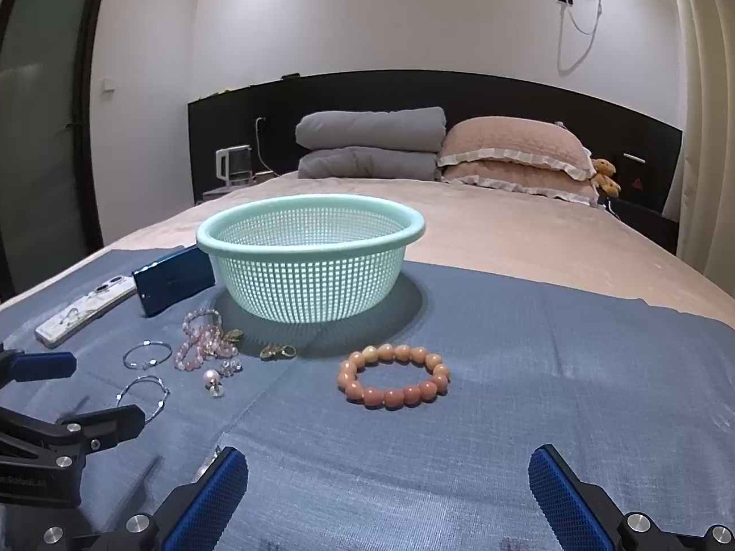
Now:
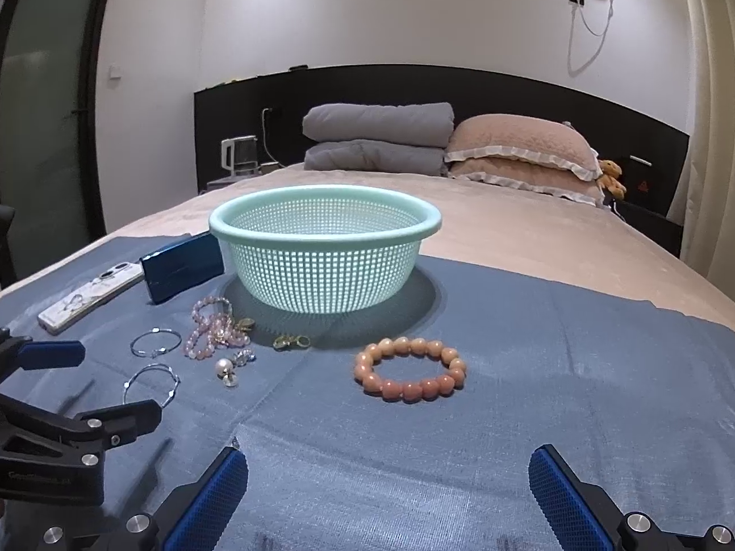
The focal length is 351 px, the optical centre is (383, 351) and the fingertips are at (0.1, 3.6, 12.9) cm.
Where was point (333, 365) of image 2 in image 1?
[317, 374]
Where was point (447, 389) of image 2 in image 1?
[429, 395]
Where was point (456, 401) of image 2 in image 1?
[439, 407]
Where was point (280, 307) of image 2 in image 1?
[267, 317]
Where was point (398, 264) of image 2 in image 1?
[382, 272]
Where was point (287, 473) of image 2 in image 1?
[269, 480]
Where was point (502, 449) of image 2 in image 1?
[483, 454]
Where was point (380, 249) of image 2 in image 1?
[366, 257]
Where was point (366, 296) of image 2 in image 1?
[351, 304]
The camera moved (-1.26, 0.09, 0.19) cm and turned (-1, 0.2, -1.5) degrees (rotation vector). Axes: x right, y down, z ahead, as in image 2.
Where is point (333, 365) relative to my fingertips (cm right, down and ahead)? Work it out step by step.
In image 1: (317, 374)
Lens distortion: small
Corrected for the turn = (317, 374) rotated by (1, -0.2, 1.5) degrees = (315, 366)
Disparity in x = 315 − 333 = -18 px
Pixels from centre = 315 − 383 = -68 px
Depth = (focal length × move right − pixels from centre × move ahead) / disparity = (351 × (-1.26) − (-68) × 0.19) / (-18) = (-442.26 − (-12.92)) / (-18) = -429.34 / (-18) = 23.9 cm
Right of the camera = (x − centre x) × depth / focal length = (333 − 383) × 23.9 / 351 = -3.4 cm
Down from the camera = (y − centre y) × depth / focal length = (365 − 351) × 23.9 / 351 = 1.0 cm
Offset = (right, down, depth) − fingertips = (-3.4, 1.0, 23.9) − (0.1, 3.6, 12.9) = (-3.5, -2.6, 11.0) cm
Between the fingers? no
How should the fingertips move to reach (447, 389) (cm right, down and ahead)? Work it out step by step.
In image 1: (429, 395)
Lens distortion: small
Corrected for the turn = (429, 395) rotated by (1, -0.2, 1.5) degrees = (427, 390)
Disparity in x = 427 − 447 = -20 px
Pixels from centre = 427 − 383 = 44 px
Depth = (focal length × move right − pixels from centre × move ahead) / disparity = (351 × (-1.26) − 44 × 0.19) / (-20) = (-442.26 − 8.36) / (-20) = -450.62 / (-20) = 22.5 cm
Right of the camera = (x − centre x) × depth / focal length = (447 − 383) × 22.5 / 351 = 4.1 cm
Down from the camera = (y − centre y) × depth / focal length = (389 − 351) × 22.5 / 351 = 2.4 cm
Offset = (right, down, depth) − fingertips = (4.1, 2.4, 22.5) − (0.1, 3.6, 12.9) = (4.0, -1.2, 9.6) cm
Between the fingers? no
